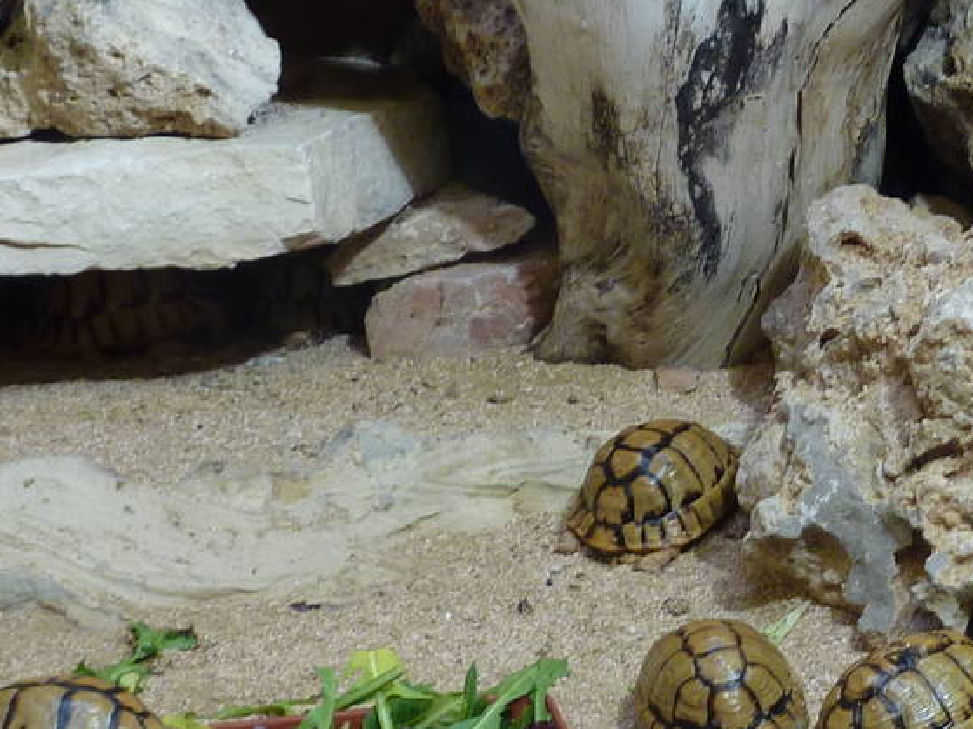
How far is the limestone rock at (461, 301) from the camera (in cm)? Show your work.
Edges: (363, 329), (557, 283)
True size ≈ 14.3 cm
Apparent size = sqrt((557 - 363)^2 + (329 - 283)^2) = 199 px
Focal length ≈ 3380 px
Depth = focal length * true size / apparent size = 3380 * 14.3 / 199 = 242.9 cm
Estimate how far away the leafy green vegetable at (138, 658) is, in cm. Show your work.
Edges: (78, 667), (199, 640)
True size ≈ 6.5 cm
Apparent size = sqrt((199 - 78)^2 + (667 - 640)^2) = 124 px
Depth = focal length * true size / apparent size = 3380 * 6.5 / 124 = 177.2 cm
